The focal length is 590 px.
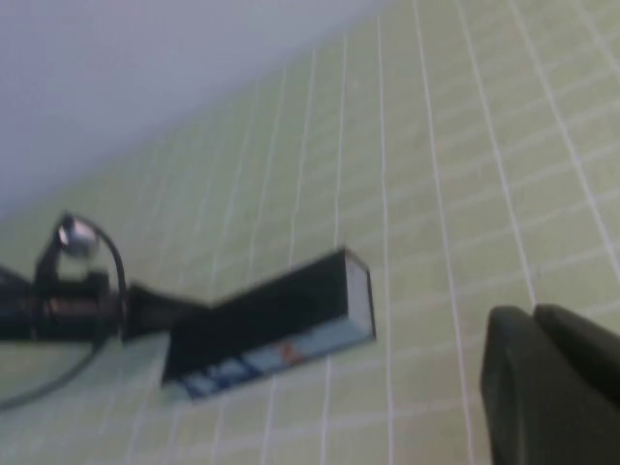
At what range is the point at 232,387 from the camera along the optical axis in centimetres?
45.7

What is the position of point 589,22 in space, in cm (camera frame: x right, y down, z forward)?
(23.4, -18.5, 49.3)

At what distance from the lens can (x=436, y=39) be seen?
0.624m

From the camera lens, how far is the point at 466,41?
1.927 ft

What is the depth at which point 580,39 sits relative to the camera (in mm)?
486

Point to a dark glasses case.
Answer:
(270,320)

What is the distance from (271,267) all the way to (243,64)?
1.344 feet

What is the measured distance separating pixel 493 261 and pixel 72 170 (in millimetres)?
842

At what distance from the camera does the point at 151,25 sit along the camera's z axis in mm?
789

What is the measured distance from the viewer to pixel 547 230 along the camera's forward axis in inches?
15.02

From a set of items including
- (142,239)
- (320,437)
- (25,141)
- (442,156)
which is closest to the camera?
(320,437)

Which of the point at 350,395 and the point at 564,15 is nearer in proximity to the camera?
the point at 350,395

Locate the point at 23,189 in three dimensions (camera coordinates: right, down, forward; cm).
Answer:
(-51.5, -10.1, 107.5)

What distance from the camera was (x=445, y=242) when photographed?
42.8 cm

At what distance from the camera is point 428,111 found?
548 millimetres

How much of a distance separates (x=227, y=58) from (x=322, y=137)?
0.268m

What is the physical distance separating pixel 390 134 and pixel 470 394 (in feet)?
0.960

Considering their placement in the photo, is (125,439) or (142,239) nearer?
(125,439)
